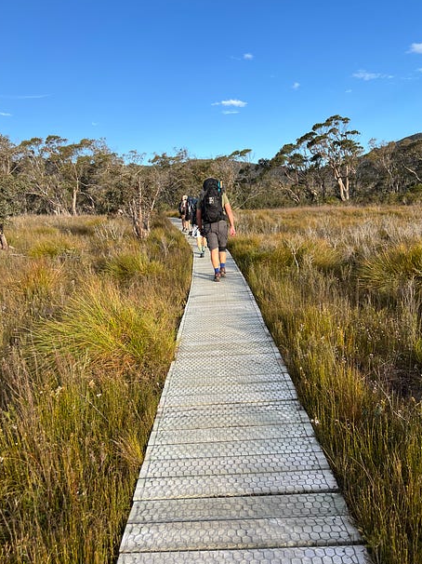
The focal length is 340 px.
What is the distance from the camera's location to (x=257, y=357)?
3.46m

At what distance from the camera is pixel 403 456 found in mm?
1865

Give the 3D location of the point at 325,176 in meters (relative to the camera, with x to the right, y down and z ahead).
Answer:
(15.65, -14.40, 47.10)

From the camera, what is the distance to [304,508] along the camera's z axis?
175 centimetres

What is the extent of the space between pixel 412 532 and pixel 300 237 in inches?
306

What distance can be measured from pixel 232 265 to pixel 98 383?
560cm

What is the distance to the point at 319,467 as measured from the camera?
6.62ft

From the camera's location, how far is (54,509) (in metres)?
1.74

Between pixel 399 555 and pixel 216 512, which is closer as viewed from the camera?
pixel 399 555

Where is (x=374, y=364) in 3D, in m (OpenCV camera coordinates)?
(1.45, 0.73, 3.08)

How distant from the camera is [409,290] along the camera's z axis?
420cm

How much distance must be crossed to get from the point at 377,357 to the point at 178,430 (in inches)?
74.0

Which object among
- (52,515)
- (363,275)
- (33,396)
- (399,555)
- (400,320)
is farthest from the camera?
(363,275)

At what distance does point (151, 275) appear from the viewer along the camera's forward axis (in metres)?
6.62

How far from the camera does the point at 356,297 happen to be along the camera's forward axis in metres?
4.67

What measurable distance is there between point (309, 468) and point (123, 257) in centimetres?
602

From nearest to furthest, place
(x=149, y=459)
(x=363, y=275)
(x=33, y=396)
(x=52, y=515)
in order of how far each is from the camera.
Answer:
(x=52, y=515) → (x=149, y=459) → (x=33, y=396) → (x=363, y=275)

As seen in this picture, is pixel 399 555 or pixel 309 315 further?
pixel 309 315

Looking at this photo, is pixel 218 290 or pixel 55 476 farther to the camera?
pixel 218 290

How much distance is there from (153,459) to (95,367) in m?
1.25

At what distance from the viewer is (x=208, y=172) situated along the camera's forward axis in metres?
29.3

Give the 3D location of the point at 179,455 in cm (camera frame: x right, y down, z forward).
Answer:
(-20, 110, 219)

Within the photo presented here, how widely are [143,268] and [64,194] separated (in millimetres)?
38943
